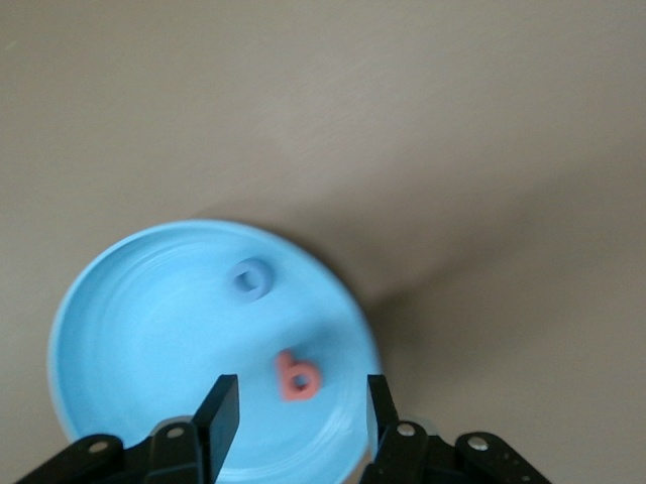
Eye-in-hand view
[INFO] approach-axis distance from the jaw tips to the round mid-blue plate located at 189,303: 81 mm
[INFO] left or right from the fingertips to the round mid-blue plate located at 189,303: Left
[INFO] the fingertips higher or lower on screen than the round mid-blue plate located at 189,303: Lower
